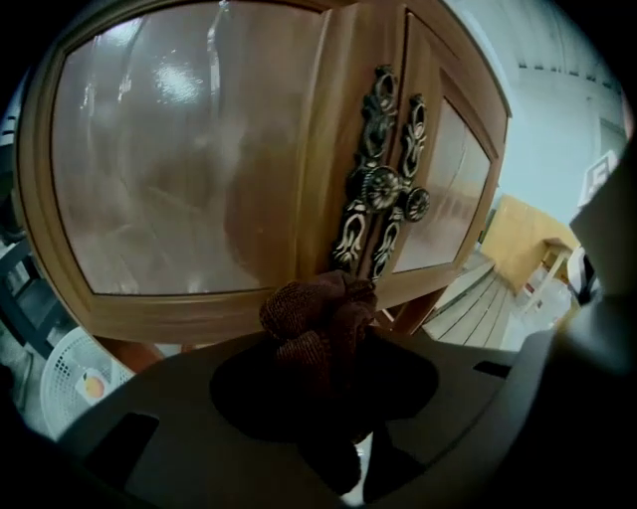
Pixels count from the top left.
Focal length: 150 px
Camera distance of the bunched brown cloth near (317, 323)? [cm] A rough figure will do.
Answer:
8
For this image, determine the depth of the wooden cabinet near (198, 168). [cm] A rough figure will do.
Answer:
5
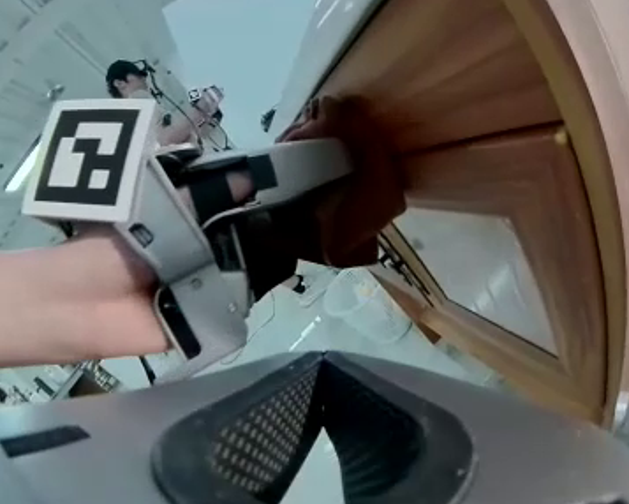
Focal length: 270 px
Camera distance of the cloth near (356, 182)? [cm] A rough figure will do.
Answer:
17
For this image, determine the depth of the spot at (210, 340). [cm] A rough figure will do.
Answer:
14
